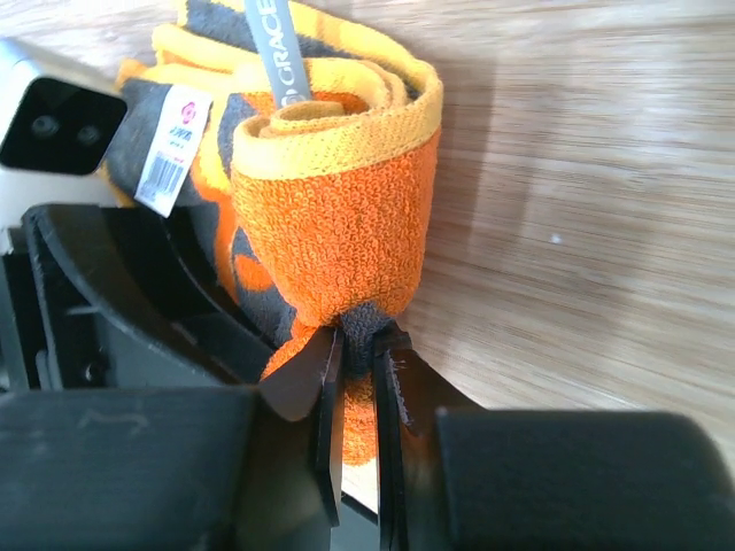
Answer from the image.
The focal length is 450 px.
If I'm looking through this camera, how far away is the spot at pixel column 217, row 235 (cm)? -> About 17.7 cm.
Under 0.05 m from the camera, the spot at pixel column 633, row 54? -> no
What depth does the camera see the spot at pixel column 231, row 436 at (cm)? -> Maybe 3.5 cm.
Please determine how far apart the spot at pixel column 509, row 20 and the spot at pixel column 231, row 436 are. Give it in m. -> 0.116 m or so.
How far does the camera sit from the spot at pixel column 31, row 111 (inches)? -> About 6.5 in.
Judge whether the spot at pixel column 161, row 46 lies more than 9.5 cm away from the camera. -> yes
